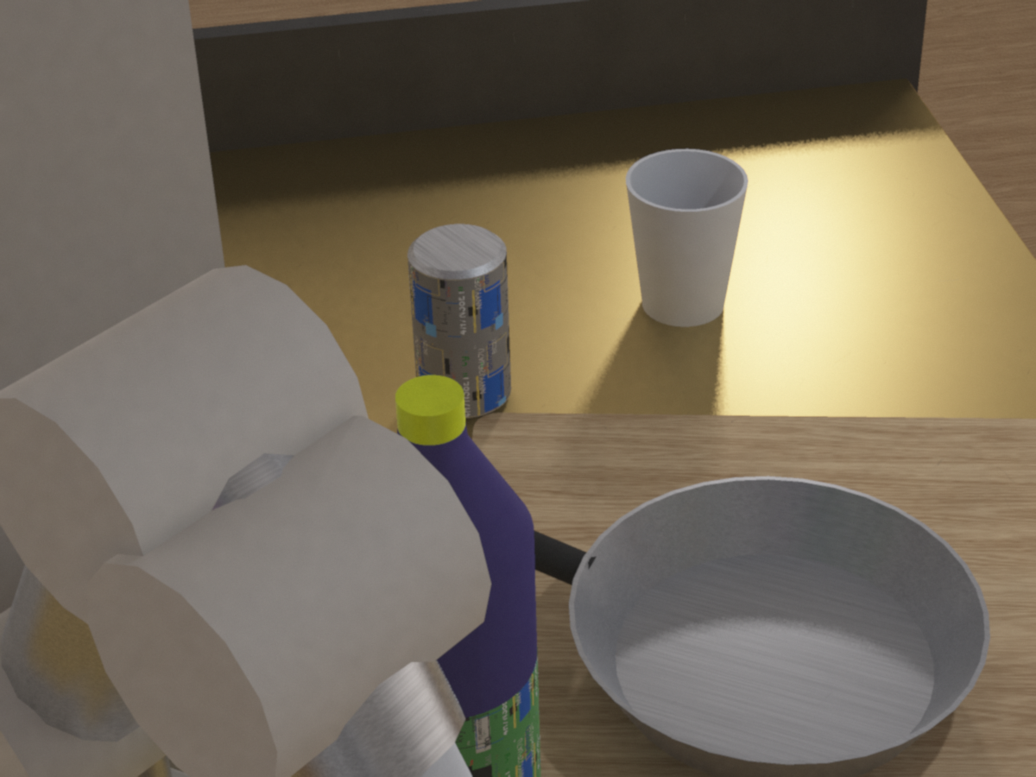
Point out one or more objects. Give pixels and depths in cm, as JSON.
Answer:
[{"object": "cup", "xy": [683, 238], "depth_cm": 137.9}]

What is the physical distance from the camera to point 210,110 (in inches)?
64.52

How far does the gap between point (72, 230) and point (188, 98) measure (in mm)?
81

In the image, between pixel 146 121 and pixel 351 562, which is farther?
pixel 146 121

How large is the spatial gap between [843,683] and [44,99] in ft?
1.873

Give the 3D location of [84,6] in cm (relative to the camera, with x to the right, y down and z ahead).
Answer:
(-18.3, -16.1, 82.6)

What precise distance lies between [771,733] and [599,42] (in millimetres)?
745

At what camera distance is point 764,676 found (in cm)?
114.1

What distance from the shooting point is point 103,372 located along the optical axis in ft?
2.315

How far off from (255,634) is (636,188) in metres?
0.807

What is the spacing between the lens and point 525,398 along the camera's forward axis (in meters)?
1.371

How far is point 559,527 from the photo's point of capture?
1258 mm

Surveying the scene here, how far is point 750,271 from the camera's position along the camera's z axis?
149.3cm

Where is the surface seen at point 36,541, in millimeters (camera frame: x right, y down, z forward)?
(-182, 58, 742)

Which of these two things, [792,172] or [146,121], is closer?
[146,121]

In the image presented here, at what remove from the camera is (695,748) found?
1.045m

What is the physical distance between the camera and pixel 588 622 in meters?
1.143

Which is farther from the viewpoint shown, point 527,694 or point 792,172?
point 792,172
